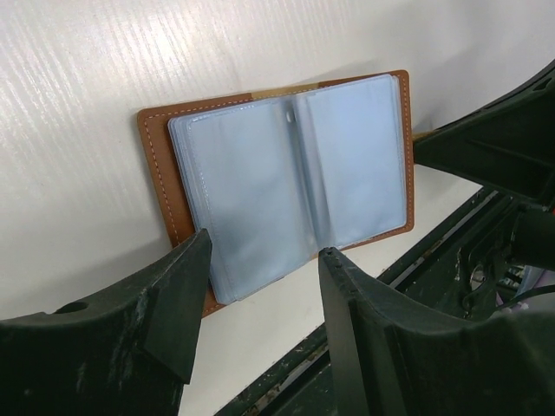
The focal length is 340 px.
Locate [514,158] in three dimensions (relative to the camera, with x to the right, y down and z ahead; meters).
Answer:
(0.140, -0.032, 0.200)

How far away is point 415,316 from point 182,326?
7.2cm

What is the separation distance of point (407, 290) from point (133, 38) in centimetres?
26.5

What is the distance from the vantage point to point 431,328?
62 millimetres

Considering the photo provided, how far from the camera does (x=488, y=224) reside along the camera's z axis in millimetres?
349

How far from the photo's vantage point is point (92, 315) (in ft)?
0.24

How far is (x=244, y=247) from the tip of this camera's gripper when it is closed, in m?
0.03

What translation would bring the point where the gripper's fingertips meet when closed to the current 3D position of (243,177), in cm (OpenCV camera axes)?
(-1.2, -3.6, 1.8)

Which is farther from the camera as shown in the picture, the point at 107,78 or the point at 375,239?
the point at 375,239

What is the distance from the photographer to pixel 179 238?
0.16 m

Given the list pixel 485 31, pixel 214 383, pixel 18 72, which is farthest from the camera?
pixel 485 31

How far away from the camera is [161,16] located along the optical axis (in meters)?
0.14

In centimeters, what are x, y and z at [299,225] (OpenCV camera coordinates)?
(1.1, 0.8, 19.3)

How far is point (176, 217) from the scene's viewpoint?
0.16 m

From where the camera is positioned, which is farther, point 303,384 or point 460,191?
point 460,191

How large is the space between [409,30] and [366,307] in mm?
226

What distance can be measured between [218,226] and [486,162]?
16.9 centimetres

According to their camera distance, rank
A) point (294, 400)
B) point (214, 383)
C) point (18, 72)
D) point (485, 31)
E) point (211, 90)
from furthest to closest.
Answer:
point (485, 31) → point (294, 400) → point (214, 383) → point (211, 90) → point (18, 72)

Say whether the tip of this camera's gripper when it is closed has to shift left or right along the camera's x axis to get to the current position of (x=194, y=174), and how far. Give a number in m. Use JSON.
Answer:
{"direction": "left", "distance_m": 0.032}

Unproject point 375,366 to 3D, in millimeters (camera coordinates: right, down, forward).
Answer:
(19, 31, 68)

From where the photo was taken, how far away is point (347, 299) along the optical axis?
9.1 cm

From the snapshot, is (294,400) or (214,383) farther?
(294,400)

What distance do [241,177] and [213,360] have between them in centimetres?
10.3

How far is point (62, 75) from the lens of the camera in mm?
127

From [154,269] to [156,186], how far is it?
0.170 ft

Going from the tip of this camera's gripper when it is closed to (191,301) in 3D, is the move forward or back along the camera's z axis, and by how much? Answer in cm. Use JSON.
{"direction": "back", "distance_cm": 3.0}

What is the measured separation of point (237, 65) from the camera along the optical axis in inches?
6.55
